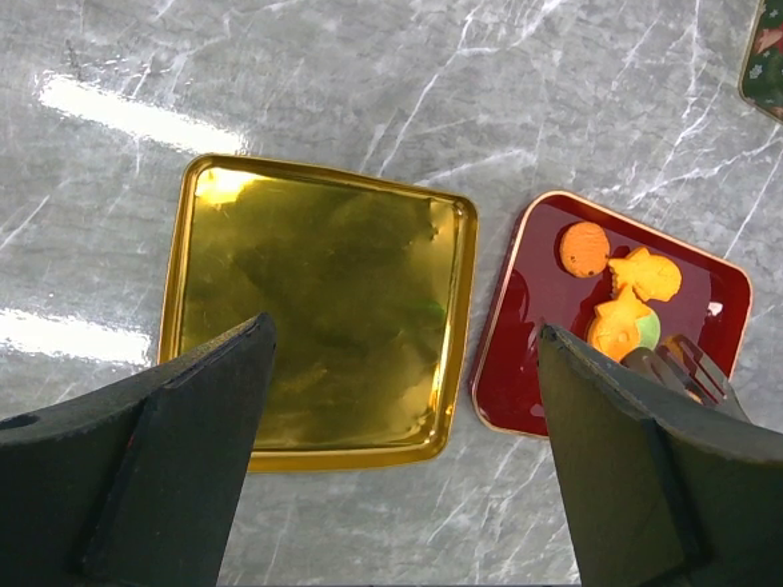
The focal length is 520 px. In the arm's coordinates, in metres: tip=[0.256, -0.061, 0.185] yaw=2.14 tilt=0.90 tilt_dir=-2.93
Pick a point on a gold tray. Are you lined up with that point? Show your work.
Gold tray: pixel (320, 267)
Spot straight below the gripper: (296, 282)
Gap right in the picture ≈ 0.015 m
Gap up in the picture ≈ 0.008 m
Picture right, in the arm's axes = (cos(yaw), sin(yaw)) = (cos(2.14), sin(2.14)) = (-0.539, 0.842)
Picture up, in the arm's axes = (-sin(yaw), cos(yaw)) = (-0.842, -0.539)
Move = gap right × picture right + gap up × picture up = 0.015 × (-0.539, 0.842) + 0.008 × (-0.842, -0.539) = (-0.015, 0.008) m
Target = tip + move = (0.256, -0.061) + (-0.015, 0.008) = (0.241, -0.053) m
Distance to move = √((-0.015)² + 0.008²) = 0.017 m
Lined up (within 0.02 m)? 0.017 < 0.02, so yes
